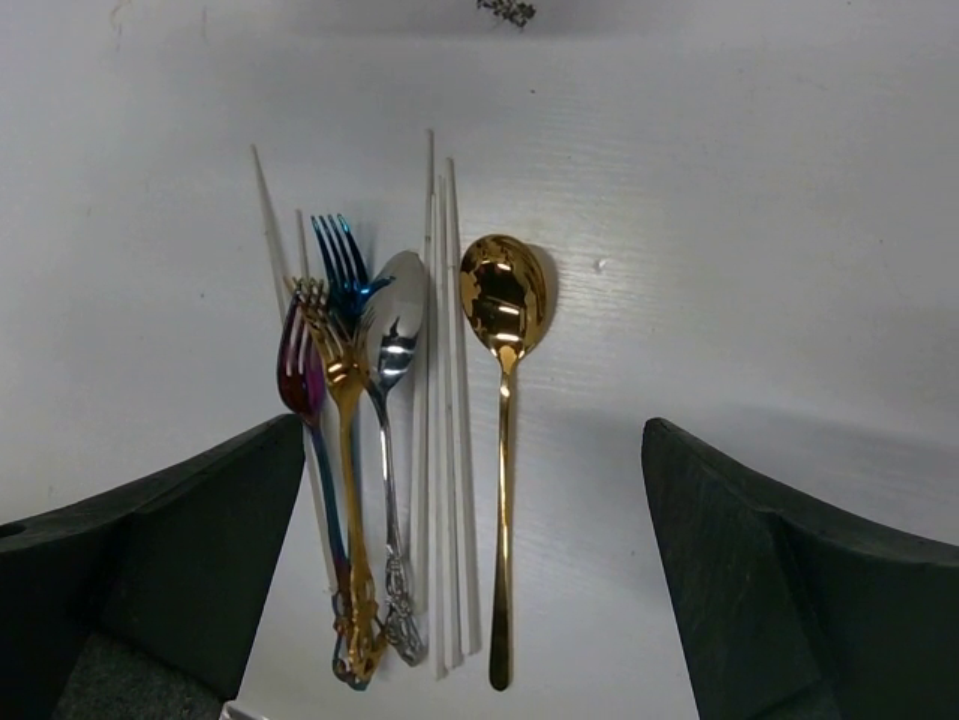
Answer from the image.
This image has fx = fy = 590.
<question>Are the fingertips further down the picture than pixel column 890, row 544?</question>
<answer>No</answer>
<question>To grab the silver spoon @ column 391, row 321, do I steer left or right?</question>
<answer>Left</answer>
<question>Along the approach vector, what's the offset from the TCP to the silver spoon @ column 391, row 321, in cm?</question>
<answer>11.2 cm</answer>
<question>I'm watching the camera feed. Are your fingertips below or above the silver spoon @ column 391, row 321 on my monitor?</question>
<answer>Below</answer>
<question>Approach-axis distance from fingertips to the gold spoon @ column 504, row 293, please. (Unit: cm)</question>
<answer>9.6 cm</answer>
